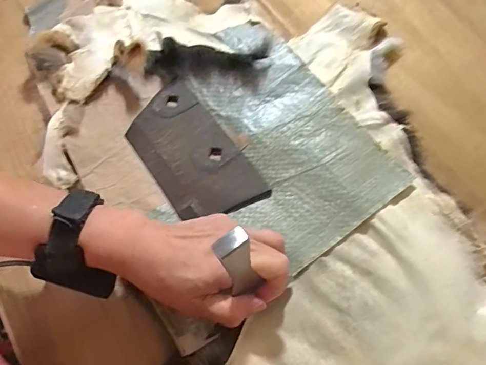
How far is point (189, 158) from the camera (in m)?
0.431
